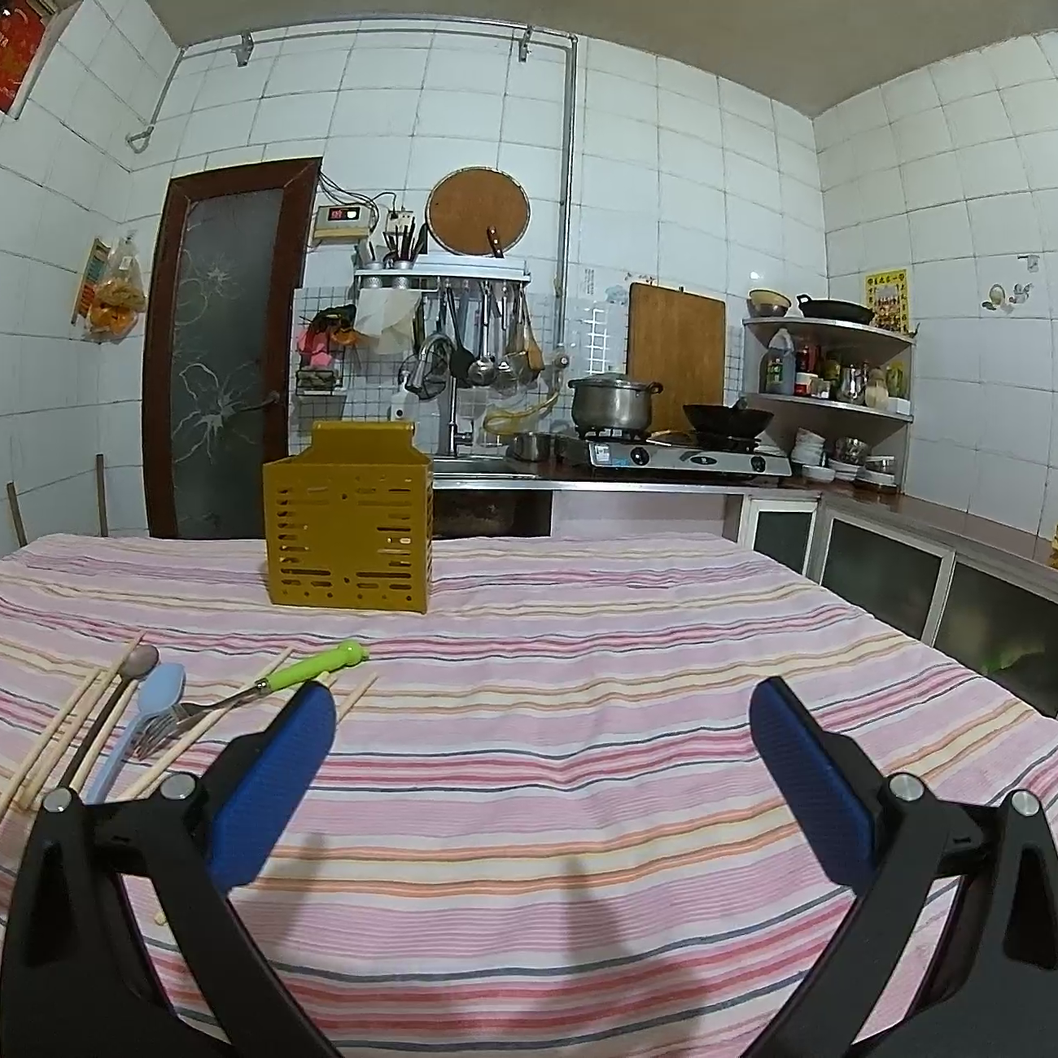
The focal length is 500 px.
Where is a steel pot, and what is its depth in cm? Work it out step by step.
Location: (608, 402)
Endpoints: (573, 402), (650, 402)
Span in the image = 650 − 573 = 77 px
Physical span ≈ 23.0 cm
Depth = focal length × physical span ÷ span in the image = 500 × 23.0 ÷ 77 = 149.4 cm
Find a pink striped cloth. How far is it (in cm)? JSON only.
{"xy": [544, 842], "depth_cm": 18.9}
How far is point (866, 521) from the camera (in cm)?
127.0
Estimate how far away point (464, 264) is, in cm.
152.1
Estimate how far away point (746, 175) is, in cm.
170.3
